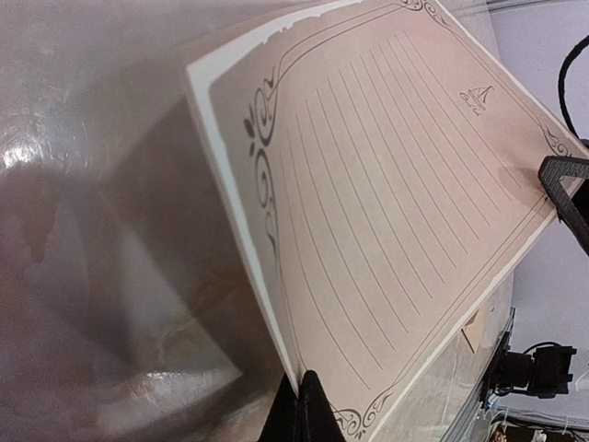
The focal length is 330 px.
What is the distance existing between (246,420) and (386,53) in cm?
17.5

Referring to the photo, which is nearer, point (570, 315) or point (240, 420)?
point (240, 420)

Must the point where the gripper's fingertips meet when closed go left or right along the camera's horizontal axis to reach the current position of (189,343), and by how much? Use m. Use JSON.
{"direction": "left", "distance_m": 0.030}

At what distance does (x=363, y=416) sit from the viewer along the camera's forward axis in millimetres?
136

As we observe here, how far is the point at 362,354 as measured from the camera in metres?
0.129

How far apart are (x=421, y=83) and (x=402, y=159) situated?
0.058m

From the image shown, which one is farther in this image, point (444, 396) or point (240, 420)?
point (444, 396)

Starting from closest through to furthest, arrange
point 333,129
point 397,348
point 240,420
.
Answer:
point 240,420, point 333,129, point 397,348

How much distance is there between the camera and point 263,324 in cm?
10.0

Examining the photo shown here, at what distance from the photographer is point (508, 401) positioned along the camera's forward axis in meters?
0.621

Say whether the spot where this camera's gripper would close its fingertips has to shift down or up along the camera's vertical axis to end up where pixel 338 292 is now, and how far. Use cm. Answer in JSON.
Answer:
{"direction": "up", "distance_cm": 2.4}

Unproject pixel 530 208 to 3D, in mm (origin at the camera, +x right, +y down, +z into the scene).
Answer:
(150, -8, 170)

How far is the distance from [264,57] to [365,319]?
0.351ft

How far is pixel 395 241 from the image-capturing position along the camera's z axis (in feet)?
0.453

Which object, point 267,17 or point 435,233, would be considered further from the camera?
point 435,233

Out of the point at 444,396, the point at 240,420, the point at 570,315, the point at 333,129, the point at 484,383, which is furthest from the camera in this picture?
the point at 570,315

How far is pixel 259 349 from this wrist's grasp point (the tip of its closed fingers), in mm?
17

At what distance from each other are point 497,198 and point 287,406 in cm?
16.4

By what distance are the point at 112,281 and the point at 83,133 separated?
0.115ft

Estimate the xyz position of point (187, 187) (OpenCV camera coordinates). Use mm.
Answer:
(-28, -9, 82)

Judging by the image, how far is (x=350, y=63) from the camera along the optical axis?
129mm

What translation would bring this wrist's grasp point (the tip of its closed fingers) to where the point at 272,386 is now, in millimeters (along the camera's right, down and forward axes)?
(-9, 6, 9)

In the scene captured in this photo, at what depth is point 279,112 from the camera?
100 mm

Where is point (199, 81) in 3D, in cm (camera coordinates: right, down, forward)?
(-2.7, -3.9, 8.2)

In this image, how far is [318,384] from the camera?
82 mm

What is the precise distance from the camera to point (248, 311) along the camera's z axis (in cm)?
9.6

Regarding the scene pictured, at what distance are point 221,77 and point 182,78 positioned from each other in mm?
12
